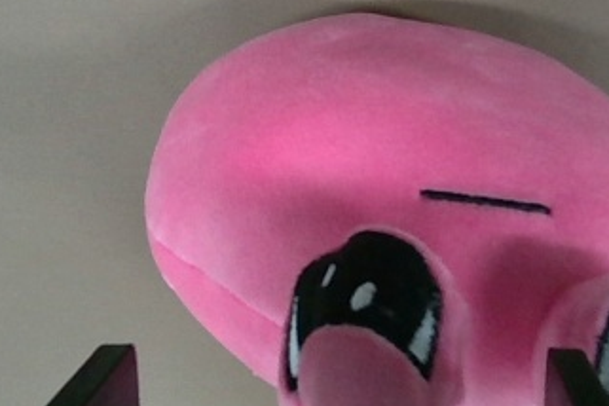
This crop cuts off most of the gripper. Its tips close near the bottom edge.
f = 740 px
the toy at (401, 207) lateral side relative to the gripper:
Right
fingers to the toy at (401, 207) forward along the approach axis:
3.1 centimeters
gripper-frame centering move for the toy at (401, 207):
1.4 centimeters right and 3.6 centimeters up
